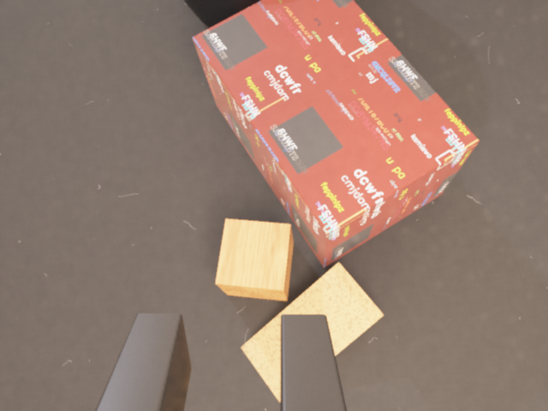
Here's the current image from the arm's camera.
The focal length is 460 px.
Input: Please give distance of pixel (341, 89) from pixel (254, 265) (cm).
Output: 12.6 centimeters
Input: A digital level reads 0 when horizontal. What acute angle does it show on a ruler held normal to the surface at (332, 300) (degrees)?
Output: 73 deg
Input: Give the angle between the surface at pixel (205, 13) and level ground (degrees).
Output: 79 deg
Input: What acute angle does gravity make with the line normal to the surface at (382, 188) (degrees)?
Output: 0 deg
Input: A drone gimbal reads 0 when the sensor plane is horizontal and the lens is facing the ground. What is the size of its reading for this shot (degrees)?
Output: 21 deg
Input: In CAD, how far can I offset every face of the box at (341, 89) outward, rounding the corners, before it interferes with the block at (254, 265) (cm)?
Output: 0.9 centimeters
